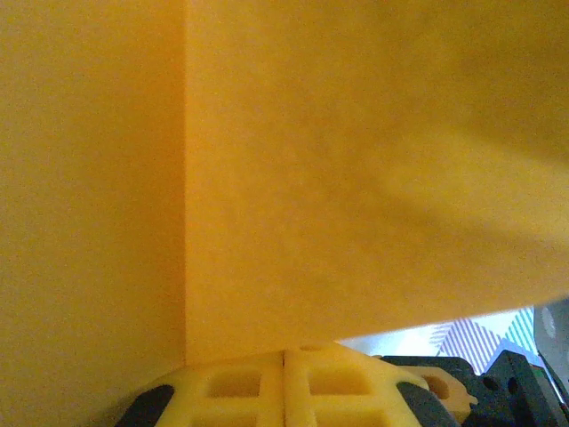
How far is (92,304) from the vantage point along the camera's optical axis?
4.8cm

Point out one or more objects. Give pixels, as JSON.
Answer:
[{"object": "paper", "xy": [356, 178]}]

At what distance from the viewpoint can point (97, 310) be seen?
0.160 ft

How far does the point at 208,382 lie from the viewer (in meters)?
0.066

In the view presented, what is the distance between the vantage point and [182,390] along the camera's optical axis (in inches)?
2.42

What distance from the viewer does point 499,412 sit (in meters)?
0.133

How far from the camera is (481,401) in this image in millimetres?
136

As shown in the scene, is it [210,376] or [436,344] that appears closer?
[210,376]

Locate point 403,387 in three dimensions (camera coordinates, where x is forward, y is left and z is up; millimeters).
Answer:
(61, -22, -31)

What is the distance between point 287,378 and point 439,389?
0.112 m

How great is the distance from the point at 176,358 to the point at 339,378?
0.108ft

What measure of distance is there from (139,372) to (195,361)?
0.013m

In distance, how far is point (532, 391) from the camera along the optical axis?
0.444 ft

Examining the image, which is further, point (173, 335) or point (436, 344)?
point (436, 344)

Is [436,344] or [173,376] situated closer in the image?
[173,376]

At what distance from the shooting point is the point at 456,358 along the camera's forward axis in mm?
152

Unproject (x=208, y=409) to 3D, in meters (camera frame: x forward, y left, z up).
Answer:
(0.057, 0.012, -0.032)
